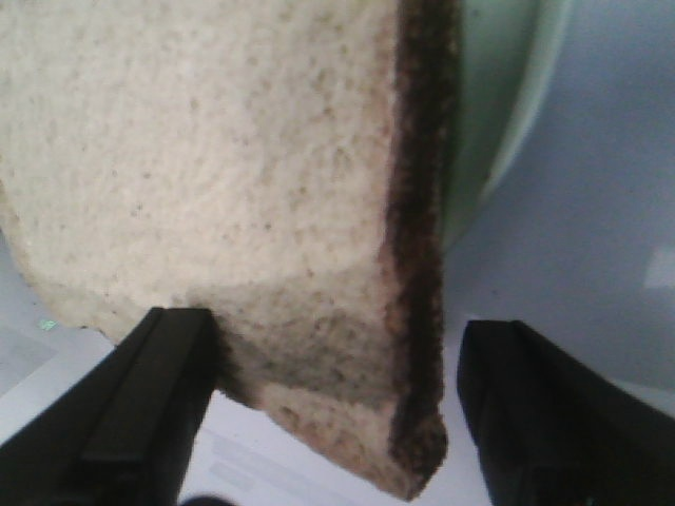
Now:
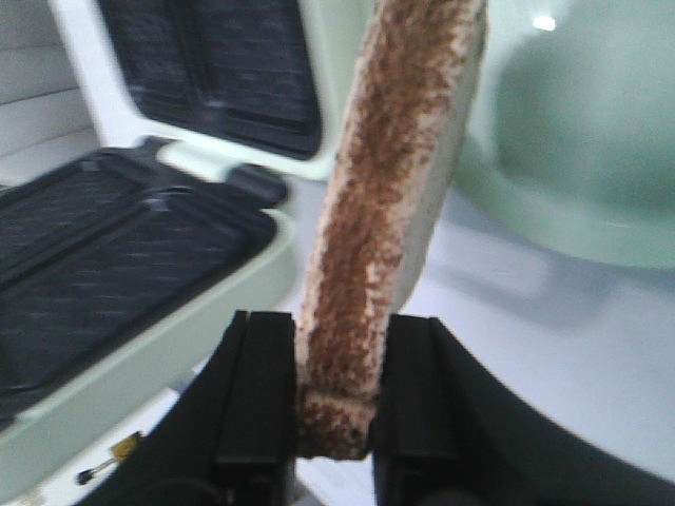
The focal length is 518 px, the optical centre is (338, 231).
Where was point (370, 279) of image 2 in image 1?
moved
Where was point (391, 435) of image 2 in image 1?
on the gripper
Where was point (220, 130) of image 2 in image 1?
out of view
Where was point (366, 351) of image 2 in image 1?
moved
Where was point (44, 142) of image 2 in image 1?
out of view
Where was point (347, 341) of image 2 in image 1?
moved
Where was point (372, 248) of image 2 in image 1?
moved
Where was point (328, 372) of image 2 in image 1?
moved
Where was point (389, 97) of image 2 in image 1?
moved
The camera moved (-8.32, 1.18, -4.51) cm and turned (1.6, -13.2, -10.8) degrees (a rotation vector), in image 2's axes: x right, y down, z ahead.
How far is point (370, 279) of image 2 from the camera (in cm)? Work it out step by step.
Same point in image 1: it moved, so can't triangulate
Depth ≈ 9.0 cm
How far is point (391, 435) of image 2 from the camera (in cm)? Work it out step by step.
Same point in image 1: it moves with the camera, so can't triangulate
Depth ≈ 8.5 cm
